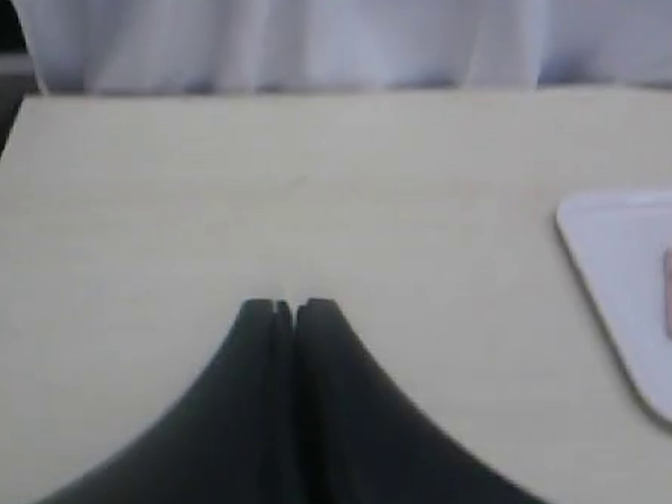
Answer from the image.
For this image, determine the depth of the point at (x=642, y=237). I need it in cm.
57.6
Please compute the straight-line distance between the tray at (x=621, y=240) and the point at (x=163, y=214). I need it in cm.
35.0
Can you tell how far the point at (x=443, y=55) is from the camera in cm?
68.8
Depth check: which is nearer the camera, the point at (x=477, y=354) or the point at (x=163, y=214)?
point at (x=477, y=354)
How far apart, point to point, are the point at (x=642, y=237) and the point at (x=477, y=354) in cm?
17.6
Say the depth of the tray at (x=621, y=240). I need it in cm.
57.3
